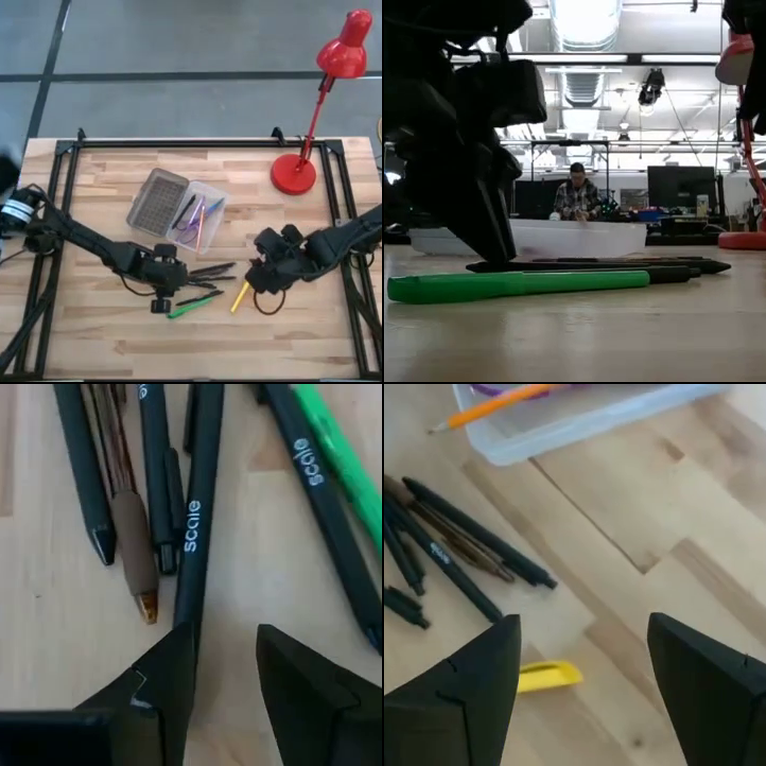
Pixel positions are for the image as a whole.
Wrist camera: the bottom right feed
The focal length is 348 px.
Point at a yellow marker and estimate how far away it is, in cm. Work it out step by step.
Position in the image: (546, 675)
Opposite edges: (546, 661), (550, 687)
Apparent size = sqrt((550 - 546)**2 + (687 - 661)**2) = 26 px
Actual size ~ 1.7 cm
Distance from the camera = focal length * actual size / apparent size = 348 * 1.7 / 26 = 22.8 cm
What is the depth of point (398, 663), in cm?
23.8
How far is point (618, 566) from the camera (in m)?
0.243
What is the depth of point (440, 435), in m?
0.274
